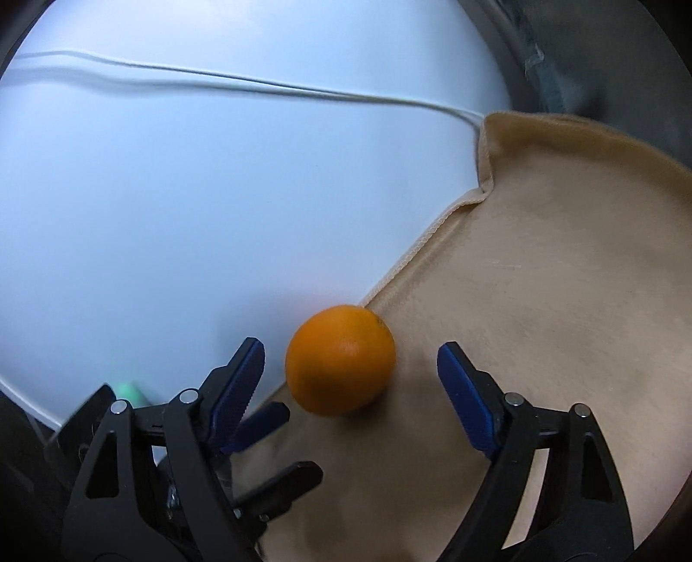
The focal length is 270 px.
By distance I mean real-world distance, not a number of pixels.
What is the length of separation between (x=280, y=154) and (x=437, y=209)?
0.105m

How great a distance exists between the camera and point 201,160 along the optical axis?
107 mm

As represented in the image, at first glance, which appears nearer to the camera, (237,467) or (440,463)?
(440,463)

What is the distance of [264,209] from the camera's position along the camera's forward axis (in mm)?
132

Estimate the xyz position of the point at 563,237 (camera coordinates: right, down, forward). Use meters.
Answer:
(0.114, -0.019, 0.106)

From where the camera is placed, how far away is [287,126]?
113 mm

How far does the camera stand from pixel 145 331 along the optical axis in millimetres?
139

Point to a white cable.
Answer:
(260, 84)

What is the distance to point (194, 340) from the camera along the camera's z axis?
15.7 centimetres

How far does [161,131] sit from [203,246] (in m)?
0.067

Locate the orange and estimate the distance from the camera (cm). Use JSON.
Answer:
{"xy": [342, 359], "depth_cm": 13.3}

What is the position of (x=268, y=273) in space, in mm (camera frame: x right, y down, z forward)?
(-46, 0, 152)

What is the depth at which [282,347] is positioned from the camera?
7.27 inches

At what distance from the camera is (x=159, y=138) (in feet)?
0.304

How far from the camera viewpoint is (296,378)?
5.48 inches

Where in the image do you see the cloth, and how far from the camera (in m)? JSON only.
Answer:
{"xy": [562, 303], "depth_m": 0.096}

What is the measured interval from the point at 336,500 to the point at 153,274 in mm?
180

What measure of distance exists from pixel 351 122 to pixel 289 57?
48 mm

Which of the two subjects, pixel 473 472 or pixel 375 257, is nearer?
pixel 473 472
